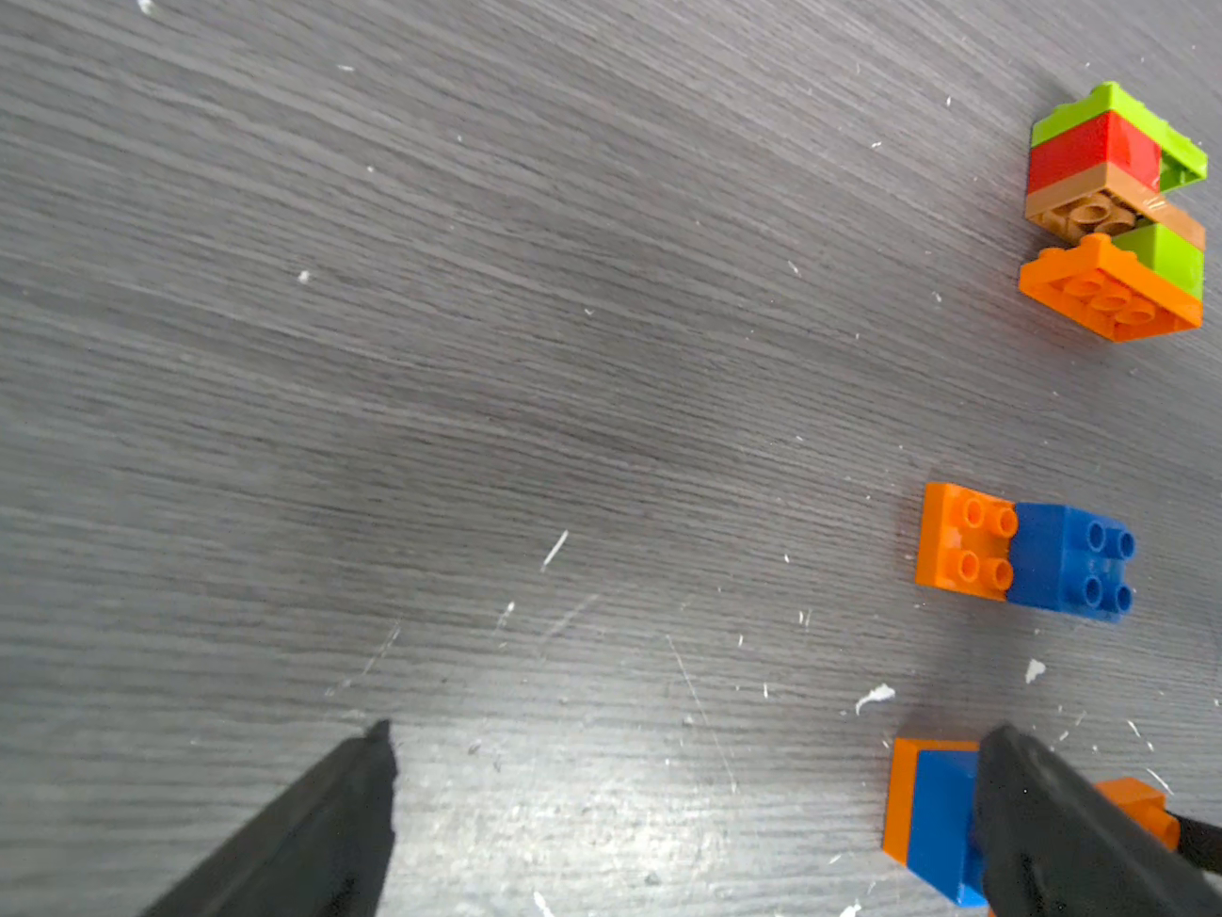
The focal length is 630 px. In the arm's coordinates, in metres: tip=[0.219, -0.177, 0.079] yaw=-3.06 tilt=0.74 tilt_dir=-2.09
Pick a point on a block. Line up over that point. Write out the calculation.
Block: pixel (970, 522)
Spot straight below the gripper: (551, 672)
Offset right in the picture ≈ 0.130 m
Offset up in the picture ≈ 0.032 m
Picture right, in the arm's axes = (cos(yaw), sin(yaw)) = (cos(-3.06), sin(-3.06)) = (-0.997, -0.082)
Picture up, in the arm's axes = (-sin(yaw), cos(yaw)) = (0.082, -0.997)
Move = offset right · picture right + offset up · picture up = 0.130 · (-0.997, -0.082) + 0.032 · (0.082, -0.997) = (-0.127, -0.043) m
Target = tip + move = (0.219, -0.177) + (-0.127, -0.043) = (0.092, -0.220) m
Distance to move = √((-0.127)² + (-0.043)²) = 0.134 m
Lined up before the move (within 0.02 m)? 0.134 ≥ 0.02, so no
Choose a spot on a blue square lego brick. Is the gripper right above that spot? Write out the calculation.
Blue square lego brick: pixel (1069, 546)
Spot straight below the gripper: (551, 672)
Offset right in the picture ≈ 0.157 m
Offset up in the picture ≈ 0.024 m
Picture right, in the arm's axes = (cos(yaw), sin(yaw)) = (cos(-3.06), sin(-3.06)) = (-0.997, -0.082)
Picture up, in the arm's axes = (-sin(yaw), cos(yaw)) = (0.082, -0.997)
Move = offset right · picture right + offset up · picture up = 0.157 · (-0.997, -0.082) + 0.024 · (0.082, -0.997) = (-0.155, -0.037) m
Target = tip + move = (0.219, -0.177) + (-0.155, -0.037) = (0.064, -0.214) m
Distance to move = √((-0.155)² + (-0.037)²) = 0.159 m
Lined up (within 0.02 m)? 0.159 ≥ 0.02, so no
